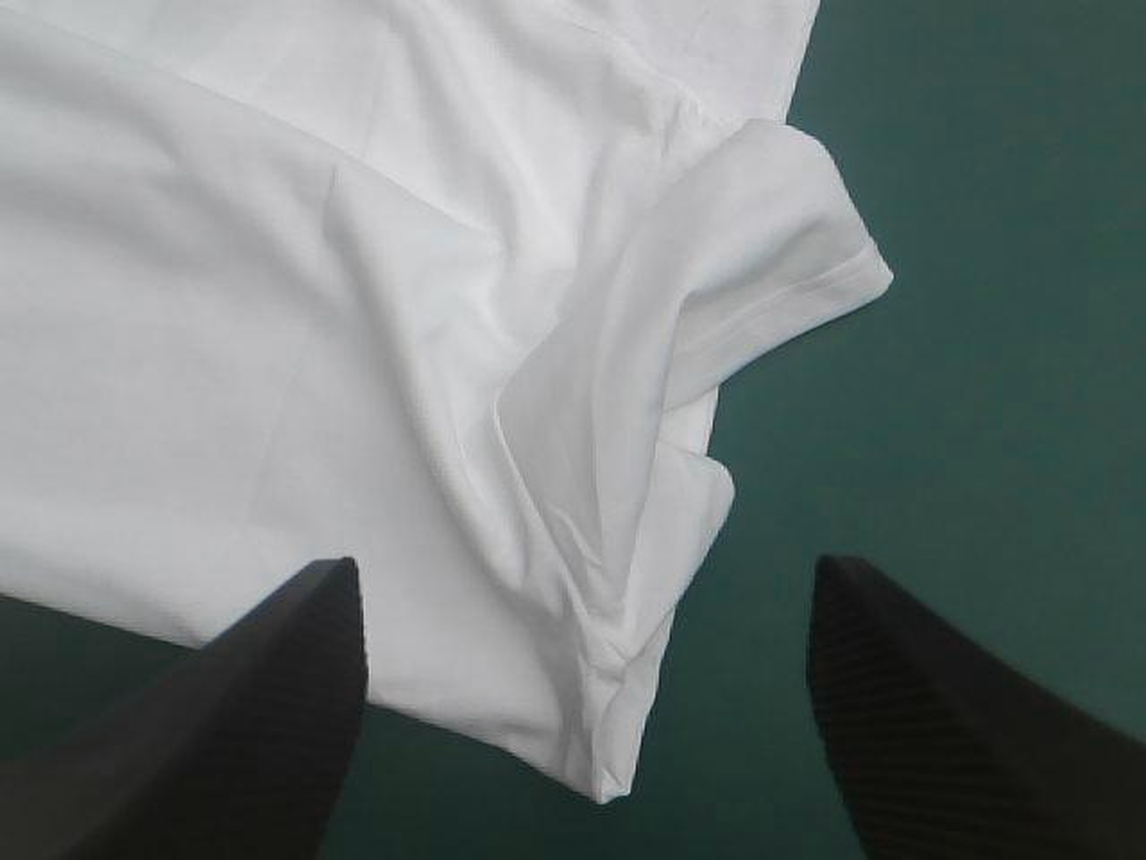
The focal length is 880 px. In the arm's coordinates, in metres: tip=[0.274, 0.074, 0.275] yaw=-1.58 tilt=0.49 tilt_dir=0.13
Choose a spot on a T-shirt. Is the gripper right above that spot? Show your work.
T-shirt: pixel (752, 269)
Going straight down, the gripper lands at: (608, 554)
Offset right in the picture ≈ 0.047 m
Offset up in the picture ≈ 0.095 m
Picture right, in the arm's axes = (cos(yaw), sin(yaw)) = (cos(-1.58), sin(-1.58)) = (-0.009, -1.000)
Picture up, in the arm's axes = (-sin(yaw), cos(yaw)) = (1.000, -0.009)
Move = offset right * picture right + offset up * picture up = 0.047 * (-0.009, -1.000) + 0.095 * (1.000, -0.009) = (0.095, -0.048) m
New position = tip + move = (0.274, 0.074) + (0.095, -0.048) = (0.369, 0.026) m
Distance to move = sqrt(0.095^2 + (-0.048)^2) = 0.106 m
Lined up (within 0.02 m)? 0.106 >= 0.02, so no
